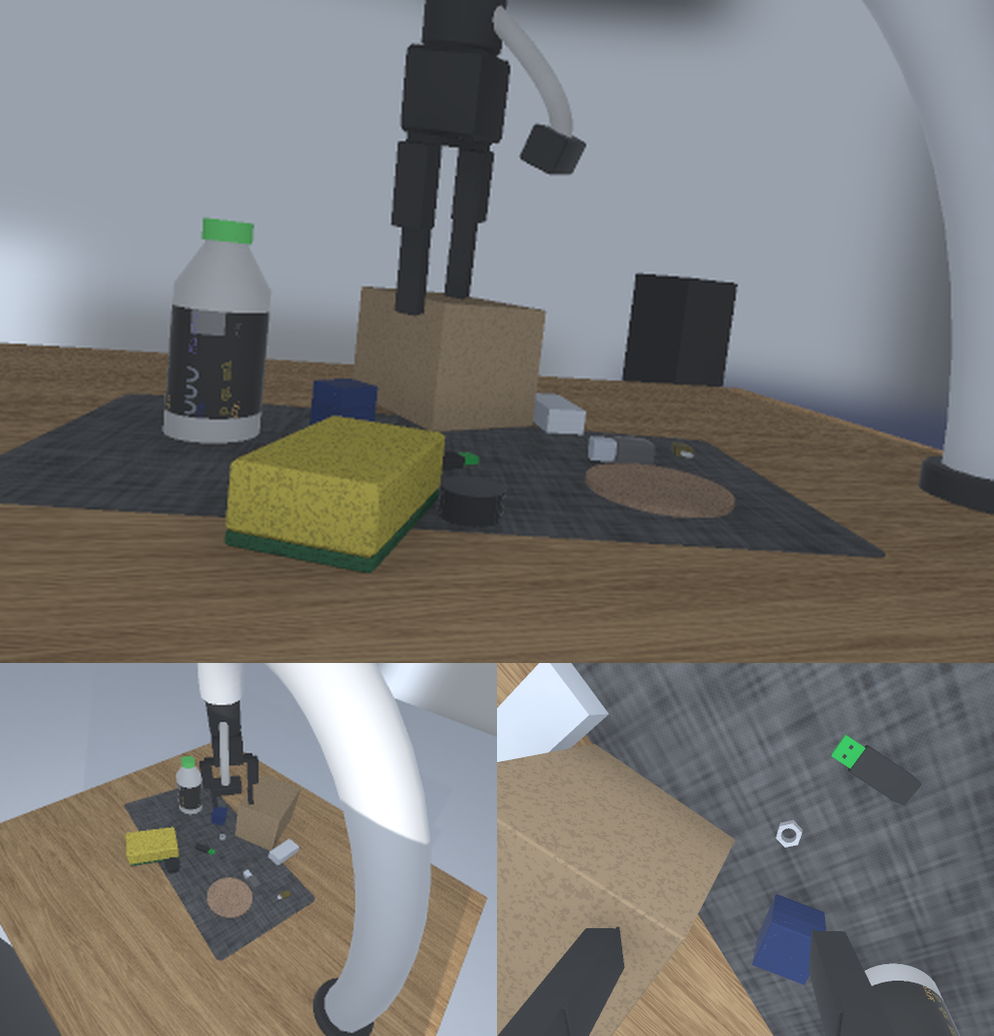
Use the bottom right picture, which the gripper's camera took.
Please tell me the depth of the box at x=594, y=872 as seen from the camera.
about 11.9 centimeters

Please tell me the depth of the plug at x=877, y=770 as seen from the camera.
about 17.3 centimeters

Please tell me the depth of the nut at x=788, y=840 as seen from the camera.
about 19.7 centimeters

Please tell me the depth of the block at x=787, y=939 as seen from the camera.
about 18.9 centimeters

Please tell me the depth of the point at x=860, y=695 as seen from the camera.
about 16.8 centimeters

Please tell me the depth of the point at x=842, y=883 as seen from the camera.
about 20.7 centimeters

